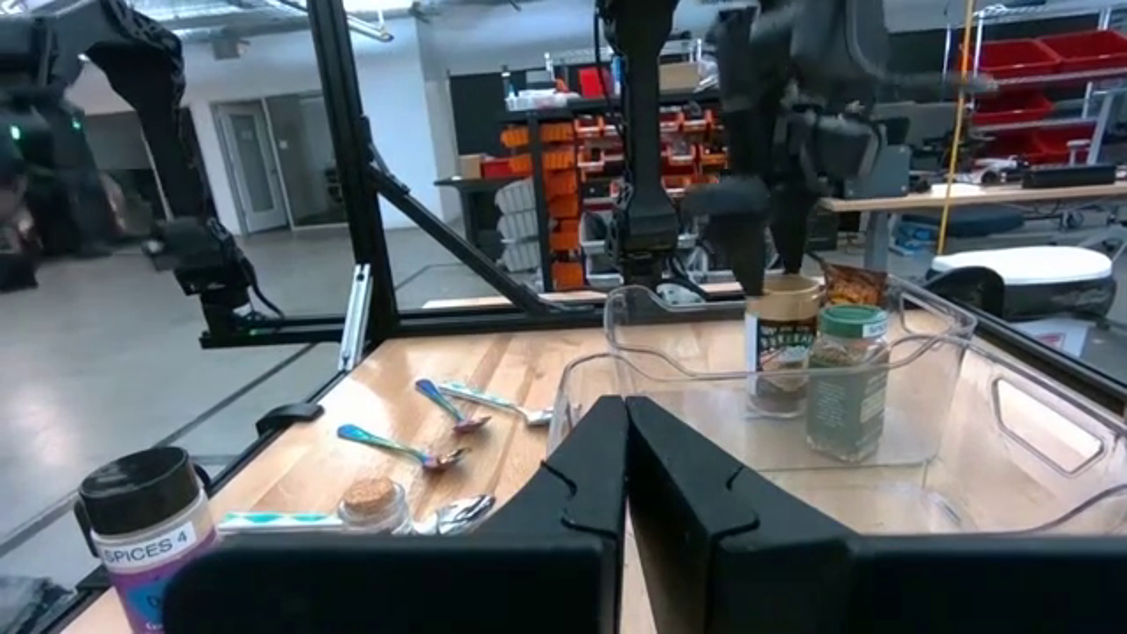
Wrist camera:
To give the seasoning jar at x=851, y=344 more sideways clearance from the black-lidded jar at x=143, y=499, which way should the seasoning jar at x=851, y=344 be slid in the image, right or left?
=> Right
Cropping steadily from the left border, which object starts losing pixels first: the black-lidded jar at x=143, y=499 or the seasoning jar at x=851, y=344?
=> The black-lidded jar
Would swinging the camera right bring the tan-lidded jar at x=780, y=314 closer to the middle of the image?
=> Yes
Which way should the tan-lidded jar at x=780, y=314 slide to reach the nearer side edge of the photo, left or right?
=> Right
